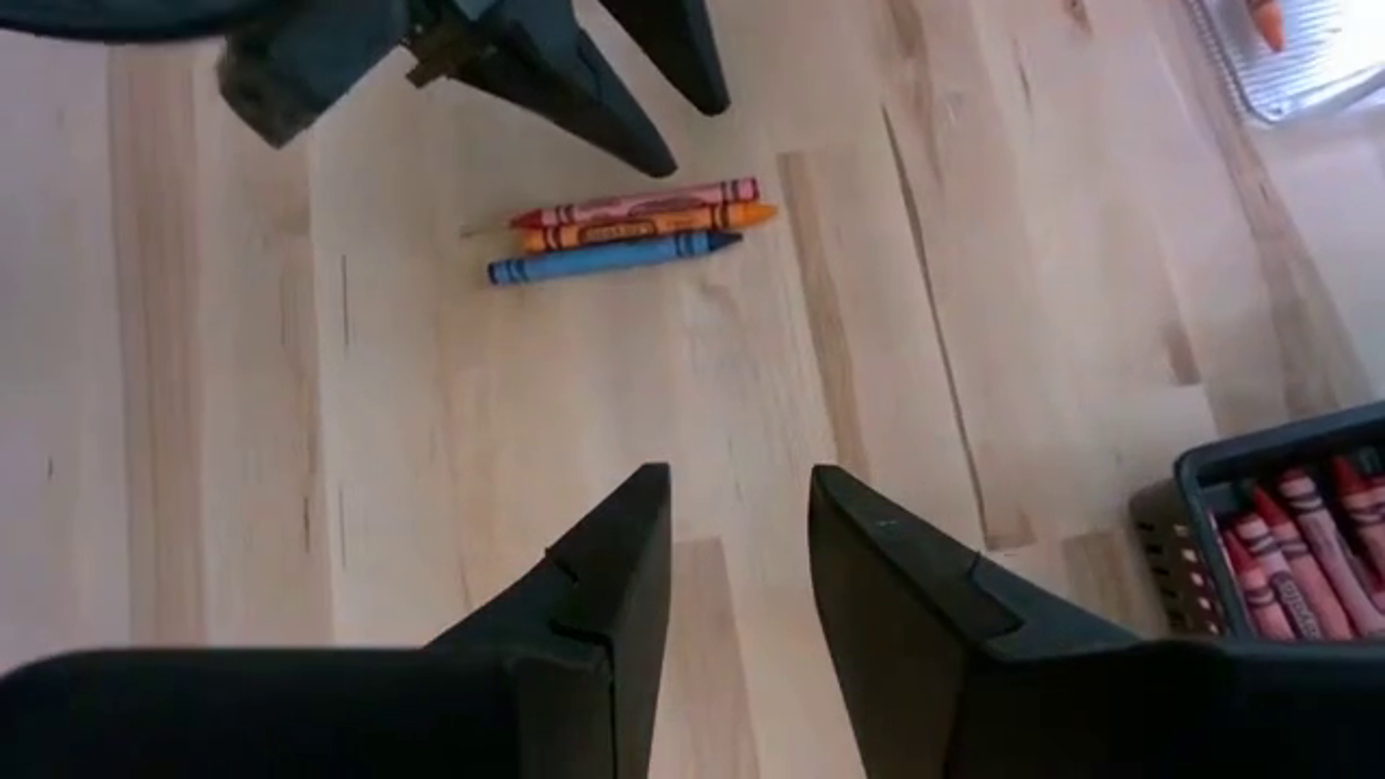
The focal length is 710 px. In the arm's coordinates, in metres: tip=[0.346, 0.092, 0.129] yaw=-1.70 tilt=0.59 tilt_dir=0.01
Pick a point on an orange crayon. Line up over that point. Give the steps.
Orange crayon: at (732, 215)
Where the gripper would land: (755, 528)
Gap right in the image ≈ -0.006 m
Gap up in the image ≈ 0.109 m
Image right, in the arm's axes = (cos(yaw), sin(yaw)) = (cos(-1.70), sin(-1.70)) = (-0.129, -0.992)
Image up, in the arm's axes = (-sin(yaw), cos(yaw)) = (0.992, -0.129)
Move = gap right × image right + gap up × image up = -0.006 × (-0.129, -0.992) + 0.109 × (0.992, -0.129) = (0.109, -0.008) m
Target = tip + move = (0.346, 0.092) + (0.109, -0.008) = (0.455, 0.084) m
Distance to move = √(0.109² + (-0.008)²) = 0.109 m
Lined up already (within 0.02 m)? 0.109 ≥ 0.02, so no
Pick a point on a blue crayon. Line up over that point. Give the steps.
Blue crayon: at (602, 258)
Where the gripper would land: (755, 528)
Gap right in the image ≈ -0.052 m
Gap up in the image ≈ 0.093 m
Image right, in the arm's axes = (cos(yaw), sin(yaw)) = (cos(-1.70), sin(-1.70)) = (-0.129, -0.992)
Image up, in the arm's axes = (-sin(yaw), cos(yaw)) = (0.992, -0.129)
Move = gap right × image right + gap up × image up = -0.052 × (-0.129, -0.992) + 0.093 × (0.992, -0.129) = (0.099, 0.040) m
Target = tip + move = (0.346, 0.092) + (0.099, 0.040) = (0.445, 0.132) m
Distance to move = √(0.099² + 0.040²) = 0.107 m
Lined up already (within 0.02 m)? 0.107 ≥ 0.02, so no
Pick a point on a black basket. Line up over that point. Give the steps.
Black basket: at (1176, 507)
Where the gripper would land: (755, 528)
Gap right in the image ≈ 0.118 m
Gap up in the image ≈ 0.004 m
Image right, in the arm's axes = (cos(yaw), sin(yaw)) = (cos(-1.70), sin(-1.70)) = (-0.129, -0.992)
Image up, in the arm's axes = (-sin(yaw), cos(yaw)) = (0.992, -0.129)
Move = gap right × image right + gap up × image up = 0.118 × (-0.129, -0.992) + 0.004 × (0.992, -0.129) = (-0.011, -0.118) m
Target = tip + move = (0.346, 0.092) + (-0.011, -0.118) = (0.335, -0.026) m
Distance to move = √((-0.011)² + (-0.118)²) = 0.119 m
Lined up already (within 0.02 m)? 0.119 ≥ 0.02, so no
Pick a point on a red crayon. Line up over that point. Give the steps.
Red crayon: at (1310, 576)
Where the gripper would land: (755, 528)
Gap right in the image ≈ 0.173 m
Gap up in the image ≈ -0.016 m
Image right, in the arm's axes = (cos(yaw), sin(yaw)) = (cos(-1.70), sin(-1.70)) = (-0.129, -0.992)
Image up, in the arm's axes = (-sin(yaw), cos(yaw)) = (0.992, -0.129)
Move = gap right × image right + gap up × image up = 0.173 × (-0.129, -0.992) + (-0.016) × (0.992, -0.129) = (-0.038, -0.170) m
Target = tip + move = (0.346, 0.092) + (-0.038, -0.170) = (0.308, -0.078) m
Distance to move = √((-0.038)² + (-0.170)²) = 0.174 m
Lined up already (within 0.02 m)? 0.174 ≥ 0.02, so no
